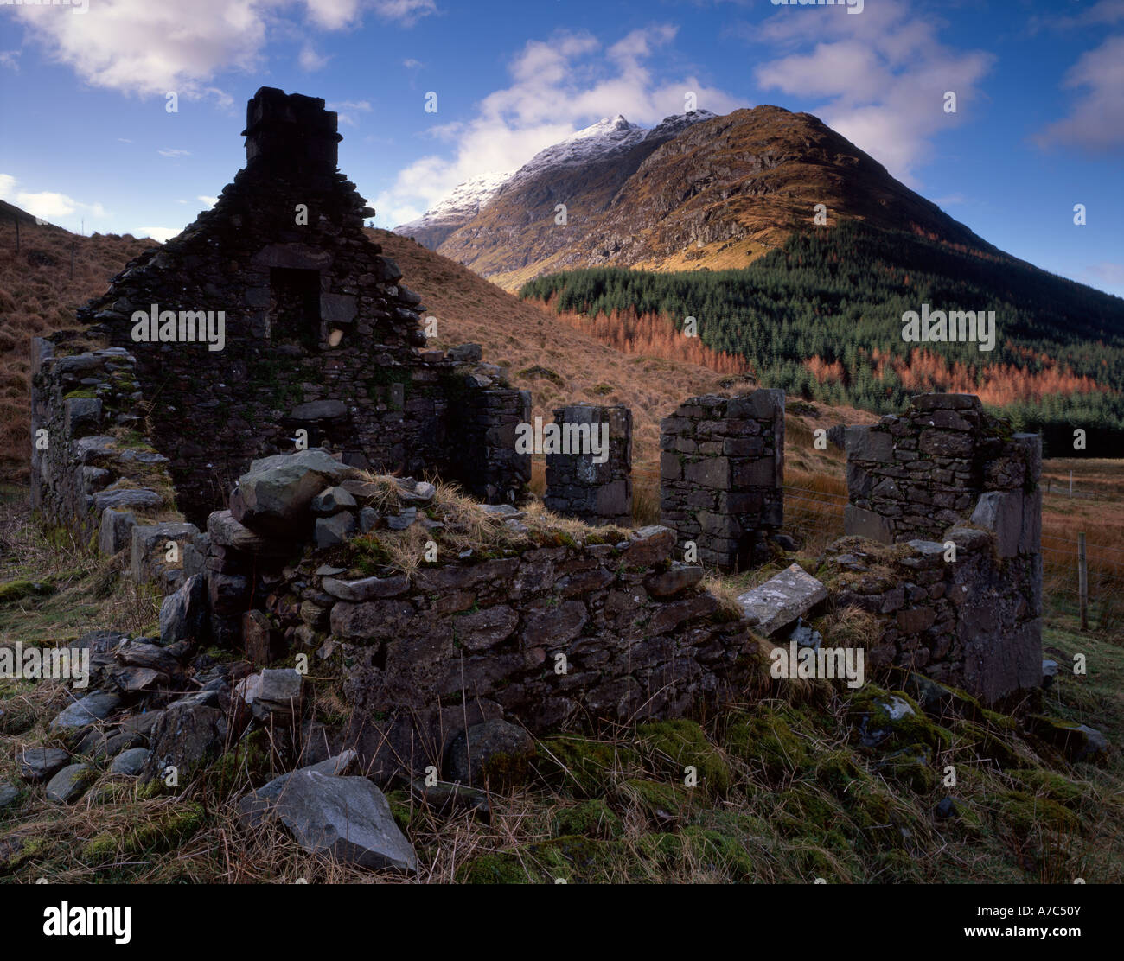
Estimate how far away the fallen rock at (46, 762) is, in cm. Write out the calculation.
Edge pixels: (20, 770), (70, 756)
True size ≈ 24.2 cm
Size in pixels = √((70 − 20)² + (770 − 756)²) = 52 px
Focal length ≈ 670 px
Distance = focal length × true size / size in pixels = 670 × 24.2 / 52 = 311.8 cm
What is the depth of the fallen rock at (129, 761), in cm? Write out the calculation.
Edge pixels: (111, 761), (148, 761)
True size ≈ 16.5 cm
Size in pixels = 148 − 111 = 37 px
Distance = focal length × true size / size in pixels = 670 × 16.5 / 37 = 298.8 cm
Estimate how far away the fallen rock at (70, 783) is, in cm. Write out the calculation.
Edge pixels: (49, 801), (91, 765)
True size ≈ 24.2 cm
Size in pixels = √((91 − 49)² + (801 − 765)²) = 55 px
Distance = focal length × true size / size in pixels = 670 × 24.2 / 55 = 294.8 cm
